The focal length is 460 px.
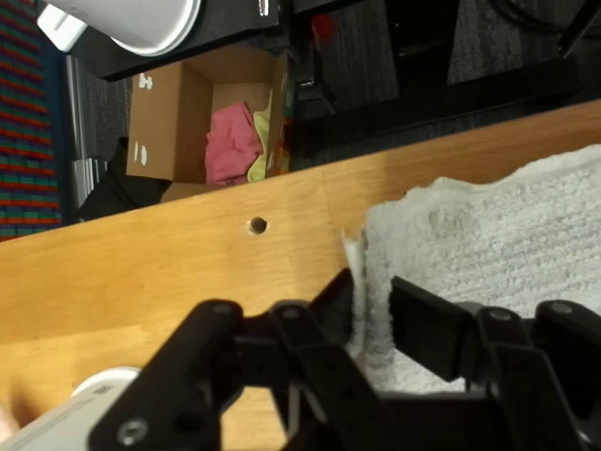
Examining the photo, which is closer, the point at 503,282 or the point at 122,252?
the point at 503,282

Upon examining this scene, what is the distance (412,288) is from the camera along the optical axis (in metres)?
0.14

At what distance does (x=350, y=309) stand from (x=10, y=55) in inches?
58.32

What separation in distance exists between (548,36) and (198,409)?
1193 mm

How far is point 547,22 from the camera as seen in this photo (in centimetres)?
103.9

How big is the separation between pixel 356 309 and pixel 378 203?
8.9cm

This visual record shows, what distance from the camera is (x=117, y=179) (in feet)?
4.01

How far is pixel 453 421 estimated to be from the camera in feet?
0.29

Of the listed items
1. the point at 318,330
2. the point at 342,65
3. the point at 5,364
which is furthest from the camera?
the point at 342,65

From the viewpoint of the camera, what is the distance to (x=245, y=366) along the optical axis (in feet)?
0.35

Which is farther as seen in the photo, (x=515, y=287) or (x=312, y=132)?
(x=312, y=132)

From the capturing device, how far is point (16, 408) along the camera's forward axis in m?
0.29

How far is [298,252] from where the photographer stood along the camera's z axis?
9.41 inches

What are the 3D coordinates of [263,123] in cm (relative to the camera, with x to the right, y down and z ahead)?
(-9.7, -26.4, 118.3)

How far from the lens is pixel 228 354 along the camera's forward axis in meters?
0.11

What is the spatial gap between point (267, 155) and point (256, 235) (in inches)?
35.06

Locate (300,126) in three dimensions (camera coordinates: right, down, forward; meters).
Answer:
(-0.002, -0.256, 1.193)

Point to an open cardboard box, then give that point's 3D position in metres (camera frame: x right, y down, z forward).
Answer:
(155, 141), at (-0.349, -0.203, 1.090)
